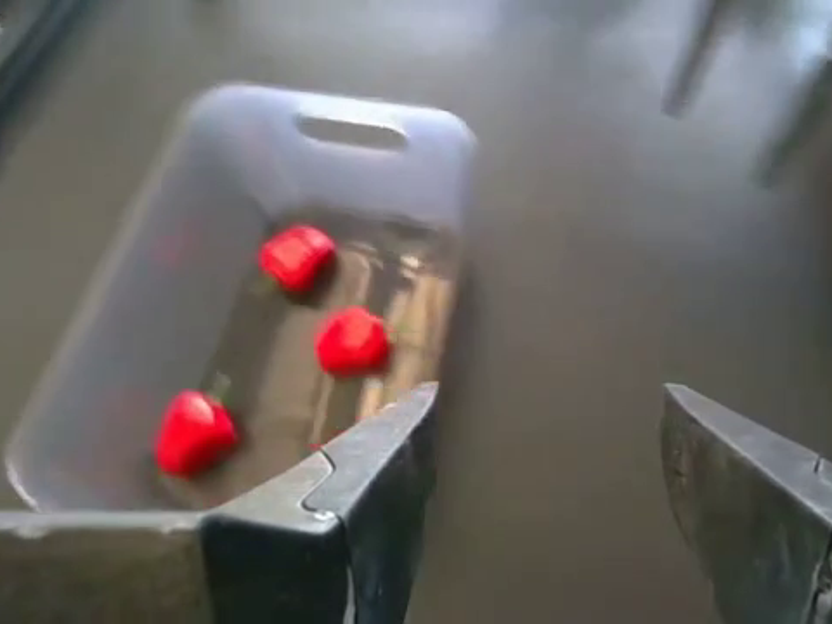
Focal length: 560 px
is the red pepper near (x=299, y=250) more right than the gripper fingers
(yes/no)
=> No.
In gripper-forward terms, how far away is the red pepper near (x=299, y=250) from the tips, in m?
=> 0.189 m.
